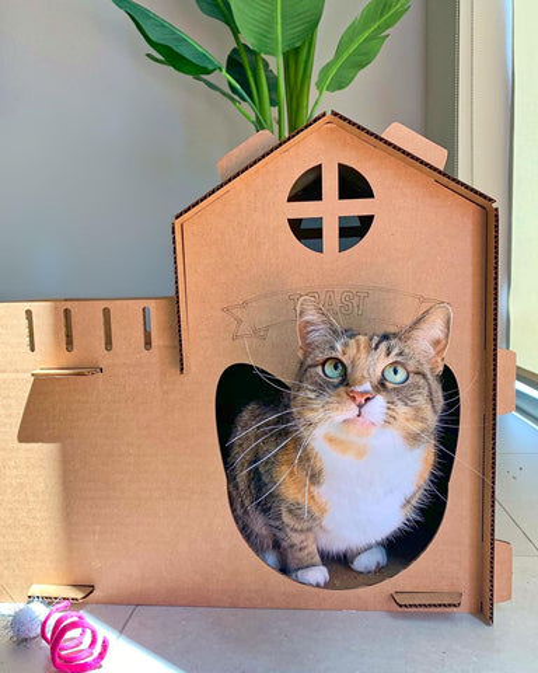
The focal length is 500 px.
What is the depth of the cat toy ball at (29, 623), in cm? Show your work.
Endpoints: (29, 601), (29, 640)
True size ≈ 3.8 cm
Size in the image = 640 - 601 = 39 px
Distance = focal length * true size / size in the image = 500 * 3.8 / 39 = 48.7 cm
